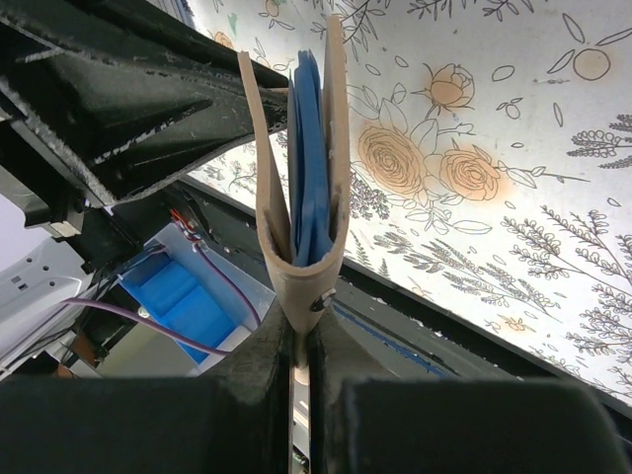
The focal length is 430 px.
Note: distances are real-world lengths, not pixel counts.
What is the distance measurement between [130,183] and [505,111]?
0.14m

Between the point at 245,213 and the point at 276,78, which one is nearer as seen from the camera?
the point at 276,78

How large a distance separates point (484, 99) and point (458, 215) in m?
0.06

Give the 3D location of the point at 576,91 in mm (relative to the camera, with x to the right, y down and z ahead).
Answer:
(77, -43, 129)

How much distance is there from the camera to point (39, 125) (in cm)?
13.0

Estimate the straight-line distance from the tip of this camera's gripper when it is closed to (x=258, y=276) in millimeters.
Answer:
372

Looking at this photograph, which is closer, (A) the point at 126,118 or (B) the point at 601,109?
(B) the point at 601,109

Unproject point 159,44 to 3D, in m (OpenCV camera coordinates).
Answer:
(-0.054, -0.066, 0.144)

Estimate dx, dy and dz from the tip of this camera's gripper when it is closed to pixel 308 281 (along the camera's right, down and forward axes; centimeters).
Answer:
(0.3, -1.1, -6.3)

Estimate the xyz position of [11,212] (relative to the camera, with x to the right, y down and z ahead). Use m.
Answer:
(-0.531, -0.042, 0.724)

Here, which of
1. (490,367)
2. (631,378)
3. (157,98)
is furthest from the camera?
(490,367)

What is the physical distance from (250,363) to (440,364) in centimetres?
28.0

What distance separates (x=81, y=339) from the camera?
91.1 centimetres

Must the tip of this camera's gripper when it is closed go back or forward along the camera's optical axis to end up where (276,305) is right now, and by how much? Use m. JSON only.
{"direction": "back", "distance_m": 0.025}

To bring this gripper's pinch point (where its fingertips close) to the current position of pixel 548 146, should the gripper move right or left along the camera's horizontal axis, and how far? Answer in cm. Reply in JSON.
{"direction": "right", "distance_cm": 8.4}

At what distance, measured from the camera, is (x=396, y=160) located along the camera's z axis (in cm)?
20.6

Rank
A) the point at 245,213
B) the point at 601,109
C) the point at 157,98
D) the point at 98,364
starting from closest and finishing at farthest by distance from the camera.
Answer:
the point at 601,109 → the point at 157,98 → the point at 245,213 → the point at 98,364

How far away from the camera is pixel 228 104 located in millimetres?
159

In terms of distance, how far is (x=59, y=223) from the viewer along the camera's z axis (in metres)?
0.15

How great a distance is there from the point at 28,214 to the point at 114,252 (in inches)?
15.75

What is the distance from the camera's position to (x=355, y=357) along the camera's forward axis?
0.09 metres

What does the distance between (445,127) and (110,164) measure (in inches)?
5.20

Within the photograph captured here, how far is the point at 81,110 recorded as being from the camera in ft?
0.48

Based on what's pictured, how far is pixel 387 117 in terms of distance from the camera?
18.9cm

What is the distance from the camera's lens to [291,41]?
19.9 cm

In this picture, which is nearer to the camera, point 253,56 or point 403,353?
point 253,56

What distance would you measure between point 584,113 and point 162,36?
0.14 metres
